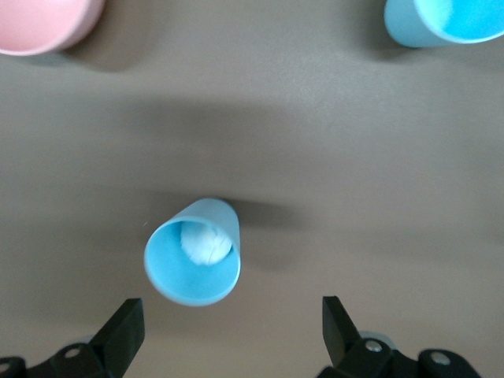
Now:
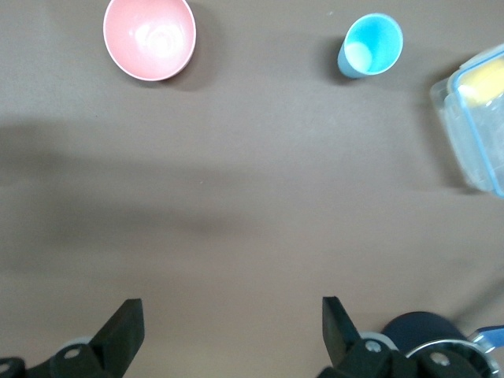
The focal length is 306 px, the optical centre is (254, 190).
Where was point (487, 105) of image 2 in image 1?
out of view
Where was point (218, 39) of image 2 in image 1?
out of view
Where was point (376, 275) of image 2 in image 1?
hidden
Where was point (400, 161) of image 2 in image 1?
[482, 199]
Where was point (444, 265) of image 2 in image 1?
out of view
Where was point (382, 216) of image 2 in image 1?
[439, 284]
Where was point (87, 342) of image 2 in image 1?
on the gripper
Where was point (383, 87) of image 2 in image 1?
[468, 63]
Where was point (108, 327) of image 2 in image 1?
on the gripper
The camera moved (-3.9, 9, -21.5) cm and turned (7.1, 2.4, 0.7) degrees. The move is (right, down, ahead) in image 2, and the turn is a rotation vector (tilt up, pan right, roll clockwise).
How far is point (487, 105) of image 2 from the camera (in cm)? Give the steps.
Match in image 1: out of view, so can't triangulate
Depth by eye ~ 43.2 cm
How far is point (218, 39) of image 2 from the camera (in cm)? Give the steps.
Match in image 1: out of view, so can't triangulate
Depth by eye ~ 48.5 cm
